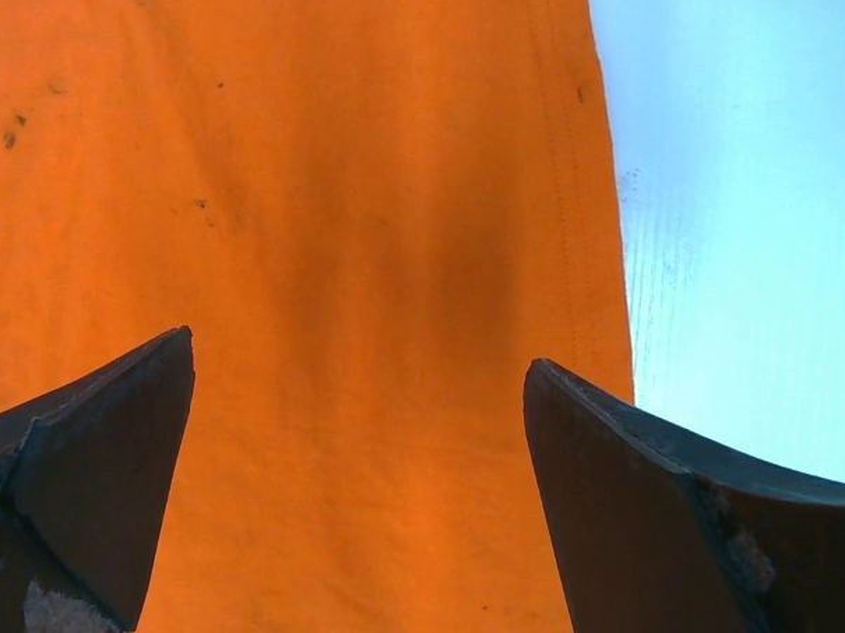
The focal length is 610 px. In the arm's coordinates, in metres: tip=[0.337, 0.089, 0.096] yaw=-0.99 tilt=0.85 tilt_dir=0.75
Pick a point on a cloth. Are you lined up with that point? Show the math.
Cloth: at (266, 151)
Going straight down, the gripper lands at: (395, 334)
Gap right in the picture ≈ -0.050 m
Gap up in the picture ≈ 0.070 m
Picture right, in the arm's axes = (cos(yaw), sin(yaw)) = (cos(-0.99), sin(-0.99)) = (0.549, -0.836)
Picture up, in the arm's axes = (-sin(yaw), cos(yaw)) = (0.836, 0.549)
Move = gap right · picture right + gap up · picture up = -0.050 · (0.549, -0.836) + 0.070 · (0.836, 0.549) = (0.031, 0.080) m
New position = tip + move = (0.337, 0.089) + (0.031, 0.080) = (0.368, 0.169) m
Length of the move = √(0.031² + 0.080²) = 0.086 m
Lined up (within 0.02 m)? 0.086 ≥ 0.02, so no
